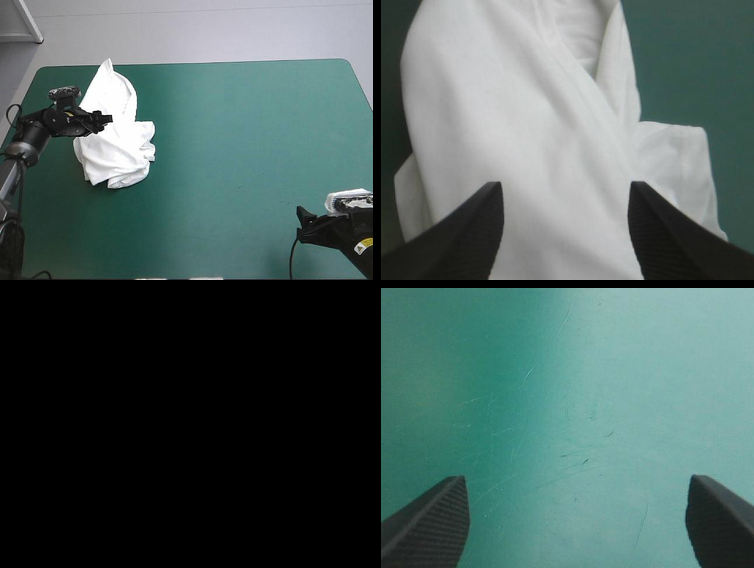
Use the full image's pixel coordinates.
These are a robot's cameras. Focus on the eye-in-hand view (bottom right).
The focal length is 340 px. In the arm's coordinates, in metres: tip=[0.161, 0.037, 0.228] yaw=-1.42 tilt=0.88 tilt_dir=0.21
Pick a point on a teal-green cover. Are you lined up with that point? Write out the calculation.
Teal-green cover: pixel (572, 361)
Spot straight below the gripper: (584, 555)
Gap right in the picture ≈ -0.011 m
Gap up in the picture ≈ 0.176 m
Picture right, in the arm's axes = (cos(yaw), sin(yaw)) = (cos(-1.42), sin(-1.42)) = (0.150, -0.989)
Picture up, in the arm's axes = (-sin(yaw), cos(yaw)) = (0.989, 0.150)
Move = gap right × picture right + gap up × picture up = -0.011 × (0.150, -0.989) + 0.176 × (0.989, 0.150) = (0.172, 0.037) m
Goal = tip + move = (0.161, 0.037) + (0.172, 0.037) = (0.333, 0.074) m
Length of the move = √(0.172² + 0.037²) = 0.176 m
Lined up (within 0.02 m)? 0.176 ≥ 0.02, so no
